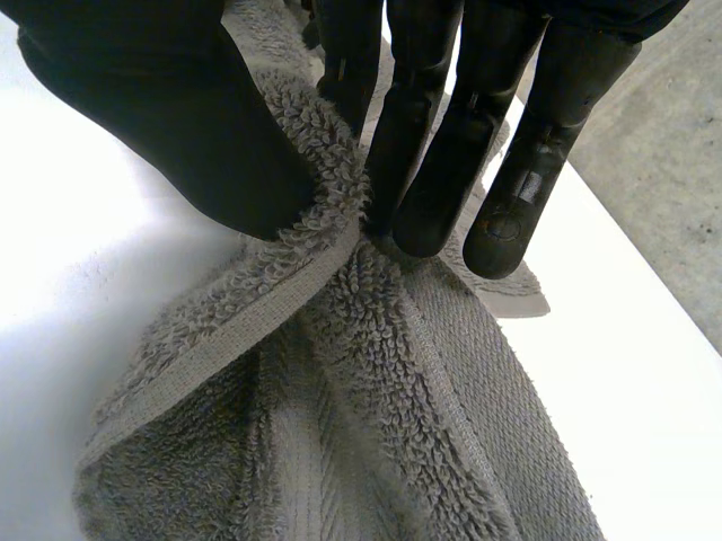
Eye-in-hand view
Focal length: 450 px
- How far away does point (644, 69) sit from the point where this was shot in mm? Digits only.
= 571
- In three-dimensional space, how far apart are point (644, 69) and point (644, 216) in mm? Digits only.
= 192
- From where this photo was taken, how far away is point (644, 216) in mm? Digits only.
= 595
- Q: distance between point (683, 28) and point (714, 275) in mm? Digits only.
= 308
